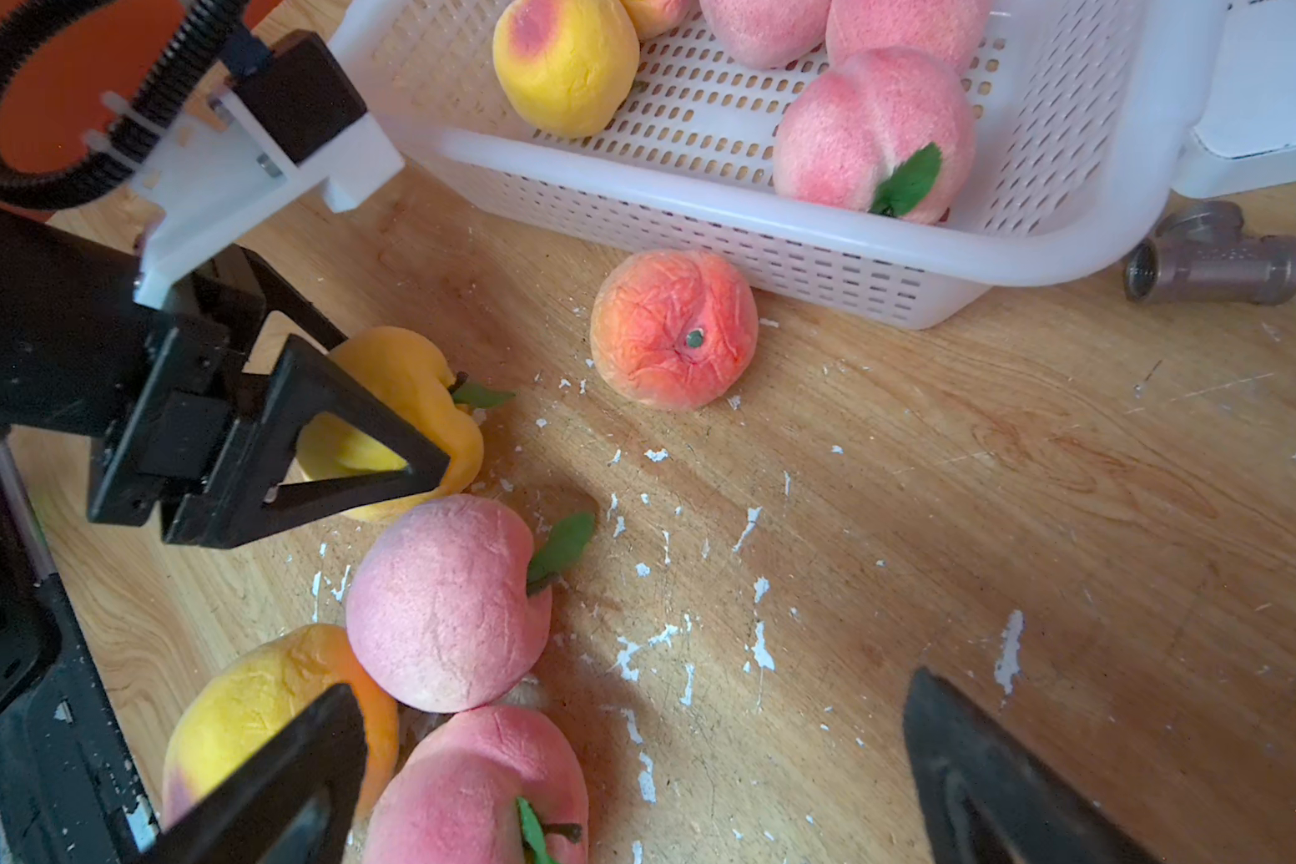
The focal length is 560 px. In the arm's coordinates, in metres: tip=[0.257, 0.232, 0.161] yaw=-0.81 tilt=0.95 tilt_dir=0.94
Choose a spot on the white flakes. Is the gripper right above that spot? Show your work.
White flakes: at (758, 648)
Going straight down, the gripper lands at: (726, 701)
Offset right in the picture ≈ 0.013 m
Offset up in the picture ≈ 0.018 m
Picture right, in the arm's axes = (cos(yaw), sin(yaw)) = (cos(-0.81), sin(-0.81)) = (0.689, -0.724)
Picture up, in the arm's axes = (-sin(yaw), cos(yaw)) = (0.724, 0.689)
Move = offset right × picture right + offset up × picture up = 0.013 × (0.689, -0.724) + 0.018 × (0.724, 0.689) = (0.022, 0.003) m
Goal = tip + move = (0.257, 0.232) + (0.022, 0.003) = (0.279, 0.235) m
Distance to move = √(0.022² + 0.003²) = 0.022 m
Lined up (within 0.02 m)? 0.022 ≥ 0.02, so no
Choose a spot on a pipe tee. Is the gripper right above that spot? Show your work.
Pipe tee: at (1218, 258)
Going straight down, the gripper lands at: (726, 701)
Offset right in the picture ≈ 0.204 m
Offset up in the picture ≈ 0.146 m
Picture right, in the arm's axes = (cos(yaw), sin(yaw)) = (cos(-0.81), sin(-0.81)) = (0.689, -0.724)
Picture up, in the arm's axes = (-sin(yaw), cos(yaw)) = (0.724, 0.689)
Move = offset right × picture right + offset up × picture up = 0.204 × (0.689, -0.724) + 0.146 × (0.724, 0.689) = (0.246, -0.047) m
Goal = tip + move = (0.257, 0.232) + (0.246, -0.047) = (0.503, 0.185) m
Distance to move = √(0.246² + (-0.047)²) = 0.250 m
Lined up (within 0.02 m)? 0.250 ≥ 0.02, so no
